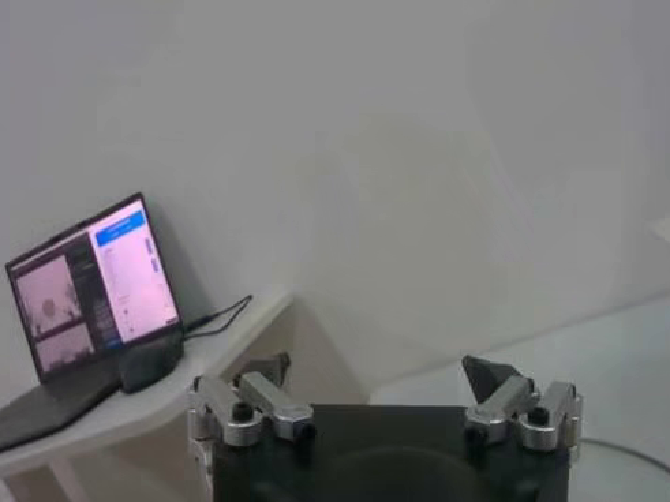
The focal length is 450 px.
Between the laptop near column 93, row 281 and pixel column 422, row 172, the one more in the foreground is pixel column 422, row 172.
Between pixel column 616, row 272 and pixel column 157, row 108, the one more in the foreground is pixel column 616, row 272.
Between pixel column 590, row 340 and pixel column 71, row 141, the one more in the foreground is pixel column 590, row 340.
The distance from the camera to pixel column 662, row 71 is five hundred thirty-four millimetres.
